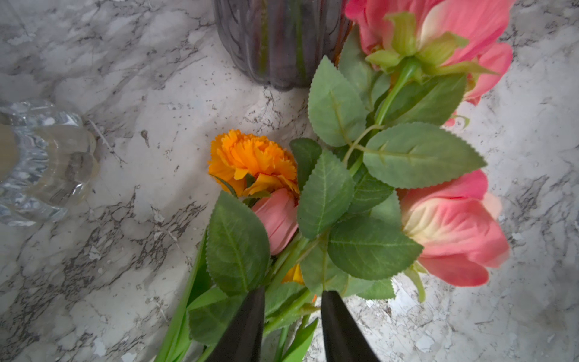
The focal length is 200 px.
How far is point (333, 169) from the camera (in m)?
0.106
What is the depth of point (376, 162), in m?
0.112
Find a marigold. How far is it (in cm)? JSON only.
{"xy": [244, 155], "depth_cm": 12.6}
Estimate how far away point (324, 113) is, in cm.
12.5
